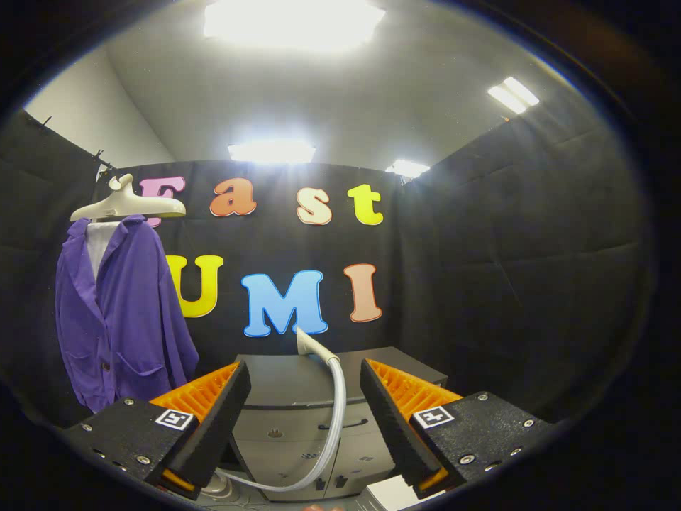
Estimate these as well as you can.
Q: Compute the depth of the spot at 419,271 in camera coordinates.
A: 1.09 m
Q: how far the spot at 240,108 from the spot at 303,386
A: 2.88 m
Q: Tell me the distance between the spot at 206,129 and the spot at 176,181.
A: 2.08 m
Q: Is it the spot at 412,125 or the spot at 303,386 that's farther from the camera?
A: the spot at 412,125
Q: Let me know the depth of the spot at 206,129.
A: 2.15 m
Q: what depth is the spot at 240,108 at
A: 1.94 m
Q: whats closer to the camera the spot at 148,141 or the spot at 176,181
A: the spot at 176,181
